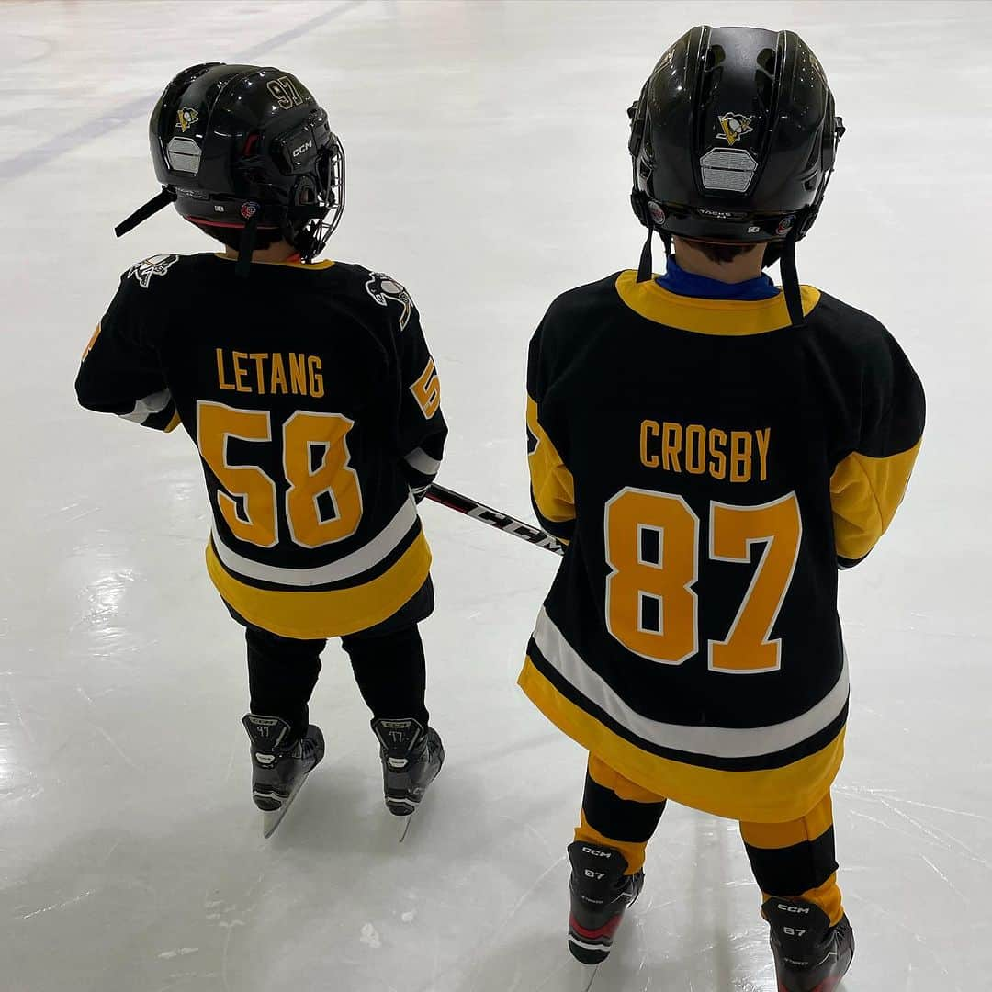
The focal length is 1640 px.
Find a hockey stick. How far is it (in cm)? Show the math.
Location: (493, 518)
Opposite edges: (428, 488), (563, 548)
Size in pixels = √((563 − 428)² + (548 − 488)²) = 148 px
True size ≈ 22.3 cm
Depth = focal length × true size / size in pixels = 1640 × 22.3 / 148 = 247.1 cm
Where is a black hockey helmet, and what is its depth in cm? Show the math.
Location: (735, 144)
Opposite edges: (735, 28), (794, 322)
Size in pixels = √((794 − 735)² + (322 − 28)²) = 300 px
True size ≈ 31.1 cm
Depth = focal length × true size / size in pixels = 1640 × 31.1 / 300 = 170.0 cm
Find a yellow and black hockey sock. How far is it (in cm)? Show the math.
Location: (796, 858)
Opposite edges: (768, 823), (842, 914)
Size in pixels = √((842 − 768)² + (914 − 823)²) = 117 px
True size ≈ 14.3 cm
Depth = focal length × true size / size in pixels = 1640 × 14.3 / 117 = 200.4 cm
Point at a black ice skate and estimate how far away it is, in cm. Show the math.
Location: (279, 765)
Opposite edges: (271, 835), (284, 720)
Size in pixels = √((284 − 271)² + (835 − 720)²) = 116 px
True size ≈ 16.9 cm
Depth = focal length × true size / size in pixels = 1640 × 16.9 / 116 = 238.9 cm
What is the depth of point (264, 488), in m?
2.116
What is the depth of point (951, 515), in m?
3.087
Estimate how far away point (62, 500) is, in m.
3.262
